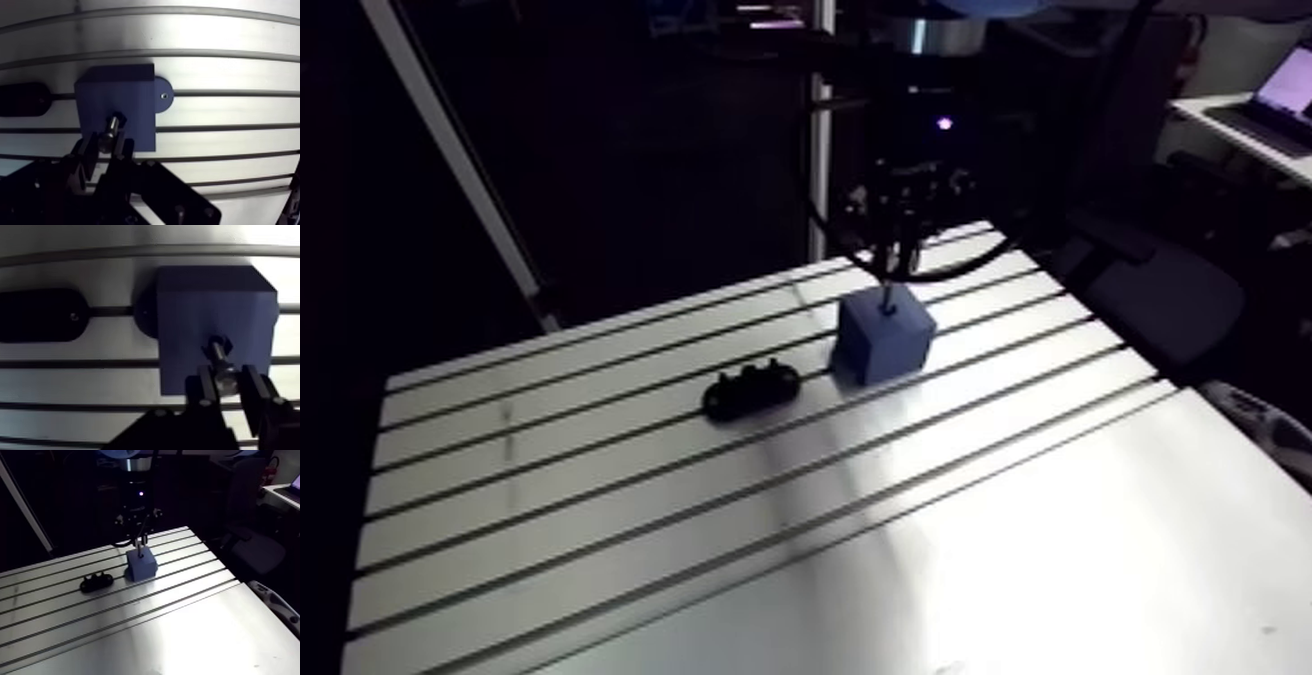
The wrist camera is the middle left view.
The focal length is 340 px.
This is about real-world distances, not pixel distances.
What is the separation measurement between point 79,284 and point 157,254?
6.8 centimetres

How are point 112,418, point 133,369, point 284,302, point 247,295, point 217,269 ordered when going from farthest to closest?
point 112,418, point 133,369, point 284,302, point 217,269, point 247,295

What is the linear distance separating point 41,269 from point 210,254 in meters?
0.139

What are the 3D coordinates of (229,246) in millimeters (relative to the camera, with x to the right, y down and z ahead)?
(62, -72, 260)

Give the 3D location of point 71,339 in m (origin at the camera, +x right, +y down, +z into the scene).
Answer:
(-0.067, 0.002, 0.287)

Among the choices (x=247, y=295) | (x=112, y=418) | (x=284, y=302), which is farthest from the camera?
(x=112, y=418)

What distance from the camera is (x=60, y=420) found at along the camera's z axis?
1.114 ft

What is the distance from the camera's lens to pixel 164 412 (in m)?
0.130

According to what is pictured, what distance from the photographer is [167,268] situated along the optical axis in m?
0.254

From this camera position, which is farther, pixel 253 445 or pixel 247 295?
pixel 253 445

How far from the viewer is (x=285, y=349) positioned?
0.289m

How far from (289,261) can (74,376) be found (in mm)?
216

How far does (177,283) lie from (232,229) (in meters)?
0.072

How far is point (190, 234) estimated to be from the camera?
253mm

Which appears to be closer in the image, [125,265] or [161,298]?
[161,298]

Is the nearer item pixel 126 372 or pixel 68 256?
pixel 68 256

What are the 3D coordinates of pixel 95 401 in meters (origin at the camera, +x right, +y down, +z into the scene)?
(-0.053, 0.062, 0.326)

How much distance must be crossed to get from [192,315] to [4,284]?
17.3cm

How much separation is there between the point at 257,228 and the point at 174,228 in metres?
0.064

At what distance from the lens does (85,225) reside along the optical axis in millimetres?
254

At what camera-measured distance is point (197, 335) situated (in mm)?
214

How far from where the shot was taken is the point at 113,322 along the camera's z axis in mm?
290

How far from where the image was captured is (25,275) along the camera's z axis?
27.6 centimetres
